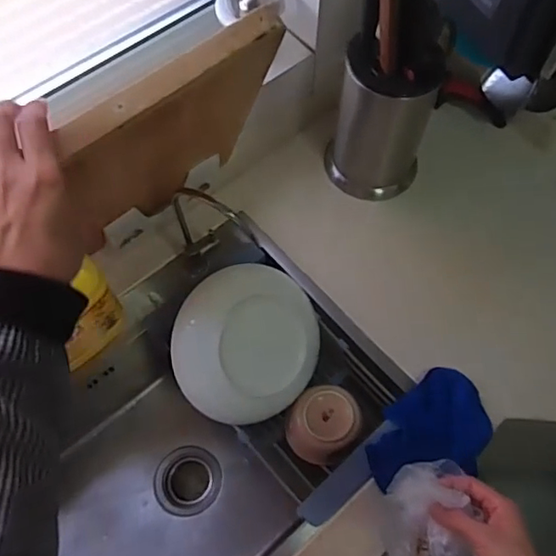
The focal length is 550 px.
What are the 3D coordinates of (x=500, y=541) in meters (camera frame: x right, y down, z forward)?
(0.199, 0.237, 0.479)

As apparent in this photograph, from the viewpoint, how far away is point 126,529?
89.8cm

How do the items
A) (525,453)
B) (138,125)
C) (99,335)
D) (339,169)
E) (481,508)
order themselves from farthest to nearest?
(525,453), (339,169), (99,335), (481,508), (138,125)

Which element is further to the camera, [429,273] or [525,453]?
[525,453]

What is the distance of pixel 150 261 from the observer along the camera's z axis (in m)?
0.81

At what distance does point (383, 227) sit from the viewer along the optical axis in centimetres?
112.6

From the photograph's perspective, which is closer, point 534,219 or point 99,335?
point 99,335

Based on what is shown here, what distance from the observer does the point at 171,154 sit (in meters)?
0.56

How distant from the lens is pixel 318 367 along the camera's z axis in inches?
33.56

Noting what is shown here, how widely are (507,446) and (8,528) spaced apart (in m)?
1.56

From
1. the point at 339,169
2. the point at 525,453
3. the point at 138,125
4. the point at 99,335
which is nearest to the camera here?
the point at 138,125

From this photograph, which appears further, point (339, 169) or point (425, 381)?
point (339, 169)

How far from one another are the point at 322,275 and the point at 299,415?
1.331 ft

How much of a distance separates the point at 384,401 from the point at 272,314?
0.752 ft

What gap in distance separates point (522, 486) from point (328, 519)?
113.6cm

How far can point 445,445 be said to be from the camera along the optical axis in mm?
712

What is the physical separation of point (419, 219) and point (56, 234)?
0.87 meters

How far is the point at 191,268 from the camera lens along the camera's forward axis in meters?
0.85

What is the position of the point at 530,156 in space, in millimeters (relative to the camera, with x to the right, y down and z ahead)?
(460, -221, 981)

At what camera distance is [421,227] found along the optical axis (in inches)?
43.73

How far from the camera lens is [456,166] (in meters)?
1.05

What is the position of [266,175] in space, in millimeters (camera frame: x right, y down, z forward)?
(-19, -184, 987)

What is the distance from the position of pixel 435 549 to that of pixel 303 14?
734 millimetres
